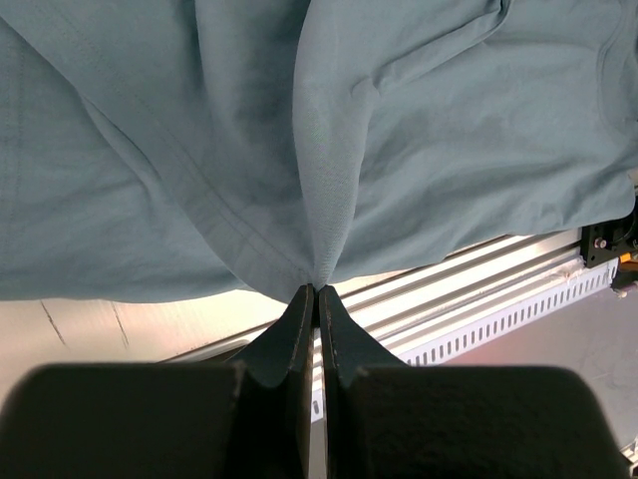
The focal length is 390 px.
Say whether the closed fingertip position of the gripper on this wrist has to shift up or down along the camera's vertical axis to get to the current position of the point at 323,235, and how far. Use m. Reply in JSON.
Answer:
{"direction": "up", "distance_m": 0.022}

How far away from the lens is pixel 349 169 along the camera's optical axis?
7.70 inches

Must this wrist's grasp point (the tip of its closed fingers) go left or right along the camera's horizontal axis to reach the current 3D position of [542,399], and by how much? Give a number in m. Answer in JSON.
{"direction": "right", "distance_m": 0.020}

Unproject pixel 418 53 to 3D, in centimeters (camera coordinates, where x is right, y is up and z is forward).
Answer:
(7.5, 14.8, 29.8)

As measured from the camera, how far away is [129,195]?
0.891 feet

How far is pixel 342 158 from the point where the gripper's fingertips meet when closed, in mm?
82

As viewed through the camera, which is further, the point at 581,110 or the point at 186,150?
the point at 581,110

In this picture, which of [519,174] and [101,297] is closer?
[101,297]

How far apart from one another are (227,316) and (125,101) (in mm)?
180

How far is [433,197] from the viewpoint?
35.3 cm

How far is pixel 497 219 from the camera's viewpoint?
1.223 feet

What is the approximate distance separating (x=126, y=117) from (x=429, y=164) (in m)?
0.242

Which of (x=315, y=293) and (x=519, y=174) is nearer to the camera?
(x=315, y=293)

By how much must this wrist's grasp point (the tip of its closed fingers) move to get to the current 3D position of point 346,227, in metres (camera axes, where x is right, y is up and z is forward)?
(0.013, 0.025, 0.022)

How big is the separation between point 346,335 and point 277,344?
17 millimetres

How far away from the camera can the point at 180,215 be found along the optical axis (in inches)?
11.24

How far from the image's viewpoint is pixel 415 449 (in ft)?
0.097

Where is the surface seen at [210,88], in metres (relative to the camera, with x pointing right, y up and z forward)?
(-0.075, 0.108, 0.266)

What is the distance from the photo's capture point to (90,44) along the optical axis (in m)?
0.238

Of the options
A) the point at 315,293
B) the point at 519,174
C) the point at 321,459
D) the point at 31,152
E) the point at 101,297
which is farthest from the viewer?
the point at 519,174

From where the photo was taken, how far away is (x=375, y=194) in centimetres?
33.5

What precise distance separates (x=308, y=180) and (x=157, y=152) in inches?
5.57

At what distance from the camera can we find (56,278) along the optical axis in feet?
0.885

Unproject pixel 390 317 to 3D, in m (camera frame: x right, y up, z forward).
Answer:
(0.070, -0.073, 0.398)

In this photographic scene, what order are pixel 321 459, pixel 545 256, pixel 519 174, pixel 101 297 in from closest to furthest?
1. pixel 321 459
2. pixel 101 297
3. pixel 519 174
4. pixel 545 256

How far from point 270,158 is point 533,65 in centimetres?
26.5

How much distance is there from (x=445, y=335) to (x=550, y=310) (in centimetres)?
16.5
